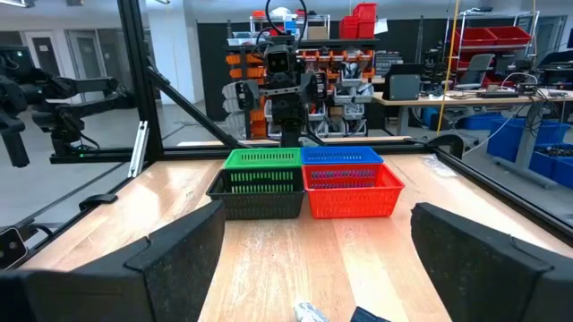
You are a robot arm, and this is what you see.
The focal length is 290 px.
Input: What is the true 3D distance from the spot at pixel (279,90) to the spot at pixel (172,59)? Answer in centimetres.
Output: About 466.6 centimetres, straight-line.
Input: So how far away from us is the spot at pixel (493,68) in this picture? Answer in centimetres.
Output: Somewhere near 337.8 centimetres.
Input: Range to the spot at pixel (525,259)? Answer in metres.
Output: It's about 0.062 metres away.
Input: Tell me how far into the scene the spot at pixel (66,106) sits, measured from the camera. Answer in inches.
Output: Looks like 27.8 inches.
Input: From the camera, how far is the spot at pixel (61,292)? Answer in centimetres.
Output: About 3.9 centimetres from the camera.
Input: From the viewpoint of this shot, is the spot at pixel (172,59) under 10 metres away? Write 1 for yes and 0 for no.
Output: 1
